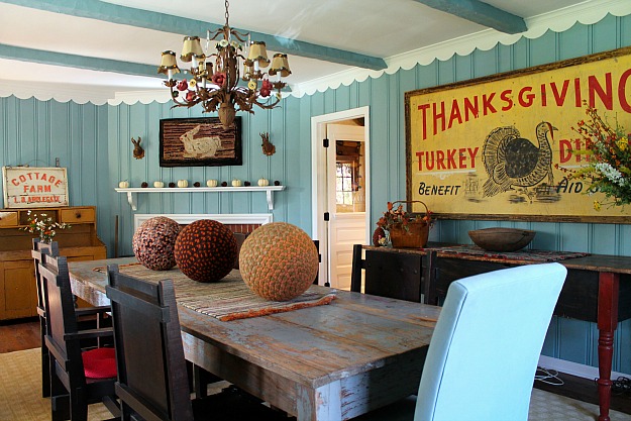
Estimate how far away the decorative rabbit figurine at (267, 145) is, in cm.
581.6
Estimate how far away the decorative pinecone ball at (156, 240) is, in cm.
262.3
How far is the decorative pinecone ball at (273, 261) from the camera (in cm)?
188.7
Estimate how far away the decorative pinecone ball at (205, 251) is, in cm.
230.5
